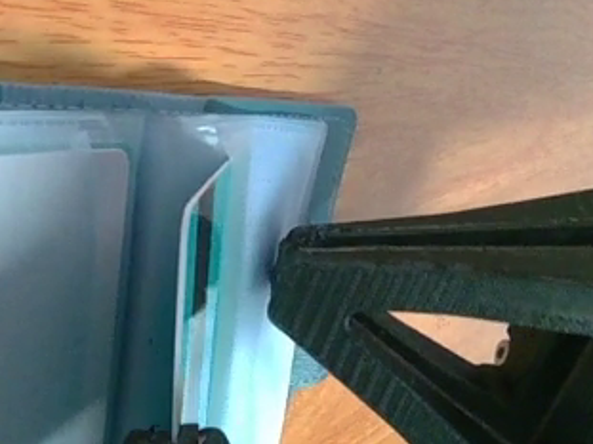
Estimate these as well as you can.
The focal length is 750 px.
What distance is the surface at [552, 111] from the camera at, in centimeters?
35.1 cm
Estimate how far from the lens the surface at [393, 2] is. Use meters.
0.179 m
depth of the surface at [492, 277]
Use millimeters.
136 mm
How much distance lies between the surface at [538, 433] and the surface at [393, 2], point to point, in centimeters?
9.8 cm
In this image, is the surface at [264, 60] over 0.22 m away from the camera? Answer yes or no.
no
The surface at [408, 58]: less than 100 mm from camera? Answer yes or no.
no
